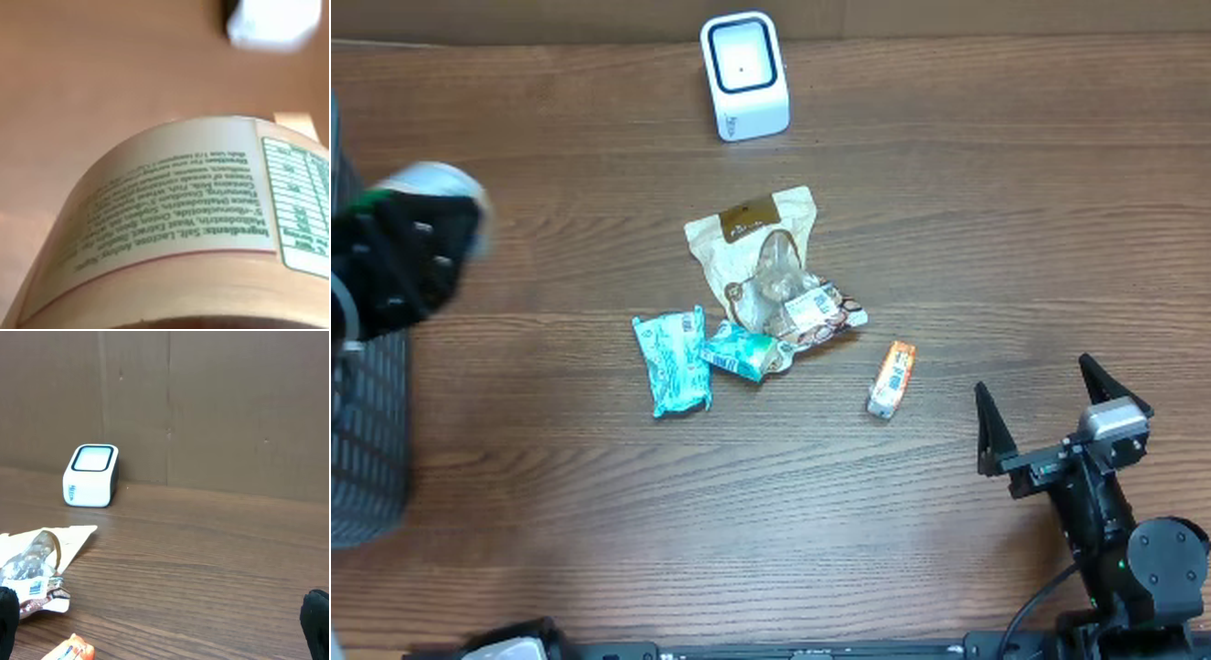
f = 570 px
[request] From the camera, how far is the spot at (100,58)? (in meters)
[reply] 0.550 m
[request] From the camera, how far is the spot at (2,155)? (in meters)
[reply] 0.494 m
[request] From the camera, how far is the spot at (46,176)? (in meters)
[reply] 0.502 m
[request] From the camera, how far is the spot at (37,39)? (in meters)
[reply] 0.533 m
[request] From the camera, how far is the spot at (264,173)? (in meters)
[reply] 0.091 m
